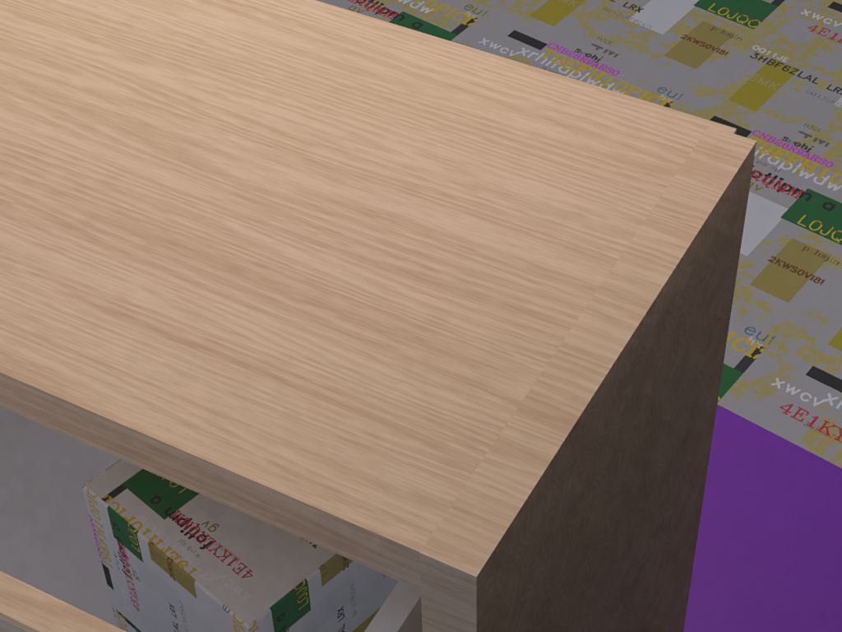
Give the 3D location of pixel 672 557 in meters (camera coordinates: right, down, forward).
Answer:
(0.096, 0.092, 0.653)

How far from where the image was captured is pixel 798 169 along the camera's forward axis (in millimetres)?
2000

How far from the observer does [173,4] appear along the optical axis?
1.986ft

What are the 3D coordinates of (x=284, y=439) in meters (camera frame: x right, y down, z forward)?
(-0.037, 0.033, 0.459)

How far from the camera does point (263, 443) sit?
0.458 meters

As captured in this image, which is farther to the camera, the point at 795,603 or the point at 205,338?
the point at 795,603

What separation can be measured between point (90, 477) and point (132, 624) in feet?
0.326

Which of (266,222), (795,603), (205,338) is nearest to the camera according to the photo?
(205,338)

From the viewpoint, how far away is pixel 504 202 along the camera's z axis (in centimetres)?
52.6

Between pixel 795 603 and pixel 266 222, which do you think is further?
pixel 795 603

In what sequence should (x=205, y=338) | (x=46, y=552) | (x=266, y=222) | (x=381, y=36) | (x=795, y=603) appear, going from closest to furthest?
(x=205, y=338) < (x=266, y=222) < (x=381, y=36) < (x=46, y=552) < (x=795, y=603)

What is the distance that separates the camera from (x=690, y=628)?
82.3 cm

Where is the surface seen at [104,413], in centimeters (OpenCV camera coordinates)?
(-8.7, 2.7, 46.7)

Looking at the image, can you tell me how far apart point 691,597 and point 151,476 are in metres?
0.380

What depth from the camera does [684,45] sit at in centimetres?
217.7

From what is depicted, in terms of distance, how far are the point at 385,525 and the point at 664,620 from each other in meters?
0.277

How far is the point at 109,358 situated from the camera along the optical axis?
482 millimetres

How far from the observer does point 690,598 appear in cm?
83.5

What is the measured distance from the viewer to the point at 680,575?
0.682 meters

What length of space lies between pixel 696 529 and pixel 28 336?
0.991 feet

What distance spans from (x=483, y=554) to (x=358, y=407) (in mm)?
60

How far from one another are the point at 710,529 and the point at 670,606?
0.612 feet

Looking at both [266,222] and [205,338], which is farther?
[266,222]
